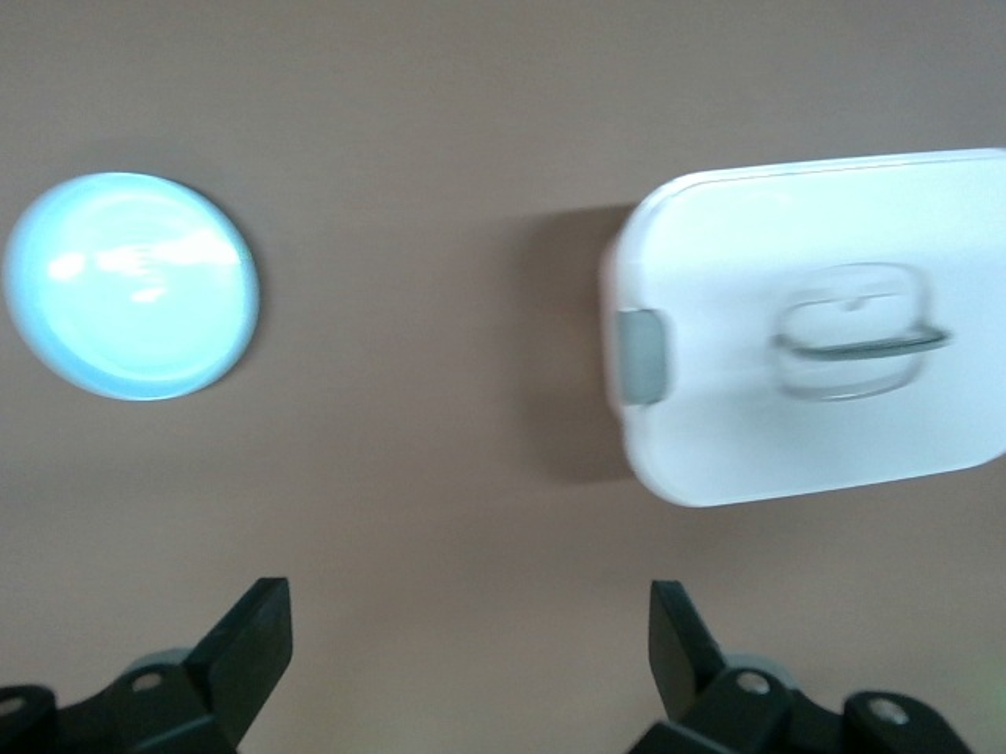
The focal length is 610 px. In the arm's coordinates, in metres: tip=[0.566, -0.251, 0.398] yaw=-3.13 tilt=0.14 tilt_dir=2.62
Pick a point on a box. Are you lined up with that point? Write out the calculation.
Box: at (818, 330)
Spot straight below the gripper: (442, 382)
Gap right in the picture ≈ 0.263 m
Gap up in the picture ≈ 0.052 m
Picture right, in the arm's axes = (cos(yaw), sin(yaw)) = (cos(-3.13), sin(-3.13)) = (-1.000, -0.012)
Picture up, in the arm's axes = (-sin(yaw), cos(yaw)) = (0.012, -1.000)
Move = gap right × picture right + gap up × picture up = 0.263 × (-1.000, -0.012) + 0.052 × (0.012, -1.000) = (-0.262, -0.055) m
New position = tip + move = (0.566, -0.251) + (-0.262, -0.055) = (0.304, -0.306) m
Length of the move = √((-0.262)² + (-0.055)²) = 0.268 m
Lined up (within 0.02 m)? 0.268 ≥ 0.02, so no
